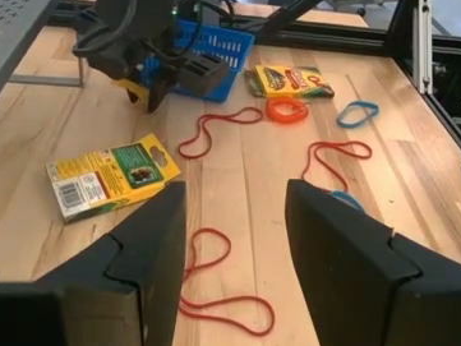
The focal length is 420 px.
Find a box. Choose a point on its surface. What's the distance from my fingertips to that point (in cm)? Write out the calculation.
Where the fingertips would meet: at (241, 198), depth ≈ 11.0 cm
Box: at (102, 180), depth ≈ 39.0 cm
Ahead = object depth - fingertip depth = 39.0 - 11.0 = 28.0 cm
Right of the fingertips ≈ -10.5 cm
Down from the fingertips ≈ 3.2 cm
Total distance = √(ahead² + right² + down²) = √(28.0² + (-10.5)² + 3.2²) = 30.1 cm
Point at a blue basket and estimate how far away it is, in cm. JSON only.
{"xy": [224, 44], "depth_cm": 59.4}
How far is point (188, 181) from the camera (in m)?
0.416
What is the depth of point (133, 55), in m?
0.399
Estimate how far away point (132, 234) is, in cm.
7.3
